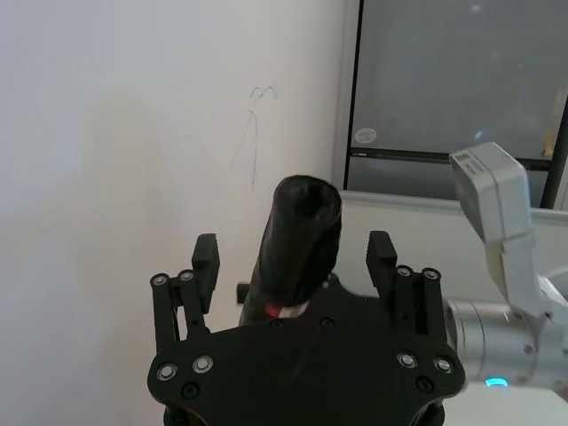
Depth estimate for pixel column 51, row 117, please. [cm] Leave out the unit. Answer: 21.0
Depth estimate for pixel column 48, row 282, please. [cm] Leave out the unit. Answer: 21.4
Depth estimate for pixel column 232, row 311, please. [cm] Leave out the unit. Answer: 54.0
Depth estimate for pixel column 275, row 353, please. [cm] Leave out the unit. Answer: 12.3
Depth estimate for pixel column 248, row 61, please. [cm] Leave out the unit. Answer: 52.2
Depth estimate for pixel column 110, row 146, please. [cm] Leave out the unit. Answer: 26.0
